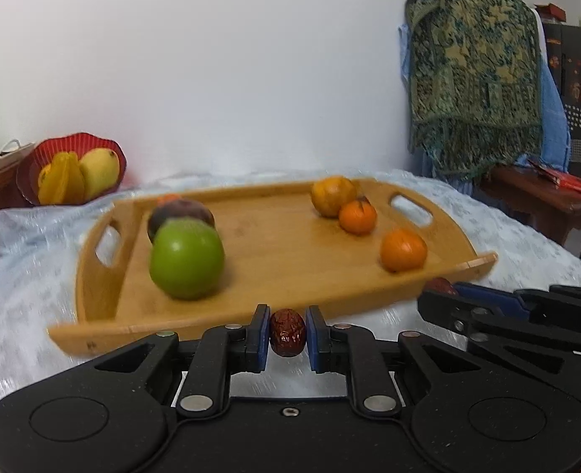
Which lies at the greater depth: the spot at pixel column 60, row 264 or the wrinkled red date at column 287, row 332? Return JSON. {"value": "spot at pixel column 60, row 264"}
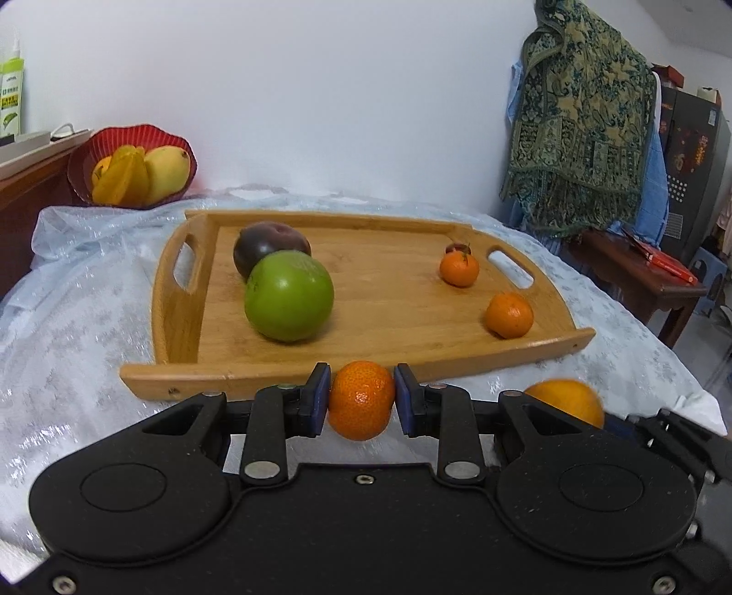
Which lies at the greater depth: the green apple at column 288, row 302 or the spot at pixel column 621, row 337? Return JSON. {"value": "spot at pixel column 621, row 337"}
